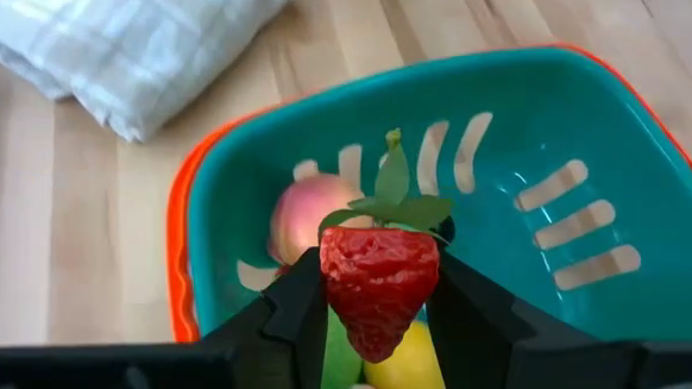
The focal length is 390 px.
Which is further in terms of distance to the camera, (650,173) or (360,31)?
(360,31)

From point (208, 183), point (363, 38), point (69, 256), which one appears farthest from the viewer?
point (363, 38)

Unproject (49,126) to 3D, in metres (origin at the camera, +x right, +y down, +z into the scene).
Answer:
(-0.222, -0.051, 0.282)

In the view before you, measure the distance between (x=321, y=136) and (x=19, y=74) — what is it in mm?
241

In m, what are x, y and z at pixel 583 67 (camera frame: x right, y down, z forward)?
(0.116, -0.063, 0.190)

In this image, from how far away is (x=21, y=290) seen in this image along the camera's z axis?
23.7 centimetres

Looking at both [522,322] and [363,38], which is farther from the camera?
[363,38]

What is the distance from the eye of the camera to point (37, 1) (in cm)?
24.2

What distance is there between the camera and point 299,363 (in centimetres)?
6.6

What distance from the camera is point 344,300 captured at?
0.290 ft

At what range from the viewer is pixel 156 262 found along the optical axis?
0.25 m

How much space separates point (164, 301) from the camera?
9.32 inches

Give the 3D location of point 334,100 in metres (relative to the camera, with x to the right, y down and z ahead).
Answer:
(-0.005, -0.043, 0.178)

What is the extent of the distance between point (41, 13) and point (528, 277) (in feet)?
1.16

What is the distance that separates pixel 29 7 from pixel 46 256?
0.523 feet

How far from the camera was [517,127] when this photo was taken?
0.752 ft

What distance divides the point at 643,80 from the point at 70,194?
1.442 ft

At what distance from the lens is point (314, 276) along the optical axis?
8.4 cm

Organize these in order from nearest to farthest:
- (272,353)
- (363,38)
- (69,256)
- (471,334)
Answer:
(272,353), (471,334), (69,256), (363,38)

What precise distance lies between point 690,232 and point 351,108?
165 mm

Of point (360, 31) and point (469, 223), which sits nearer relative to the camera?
point (469, 223)

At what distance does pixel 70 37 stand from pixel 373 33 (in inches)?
8.48

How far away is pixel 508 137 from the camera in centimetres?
23.8
